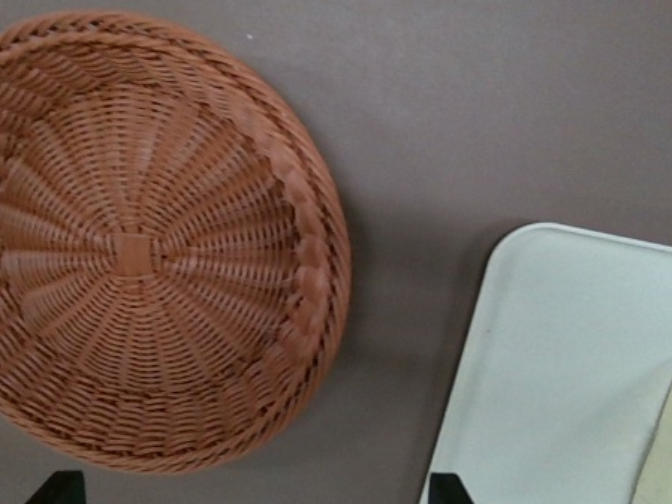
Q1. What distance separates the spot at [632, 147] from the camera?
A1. About 0.361 metres.

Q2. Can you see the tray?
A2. Yes.

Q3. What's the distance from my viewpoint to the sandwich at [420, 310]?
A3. There isn't a sandwich in this view.

